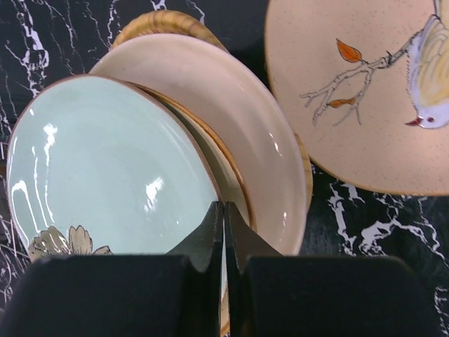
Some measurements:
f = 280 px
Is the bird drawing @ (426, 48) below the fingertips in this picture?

no

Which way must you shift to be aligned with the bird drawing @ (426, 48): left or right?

right

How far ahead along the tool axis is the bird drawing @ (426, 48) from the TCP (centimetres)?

approximately 9.0 cm

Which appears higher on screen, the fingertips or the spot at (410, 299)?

the fingertips

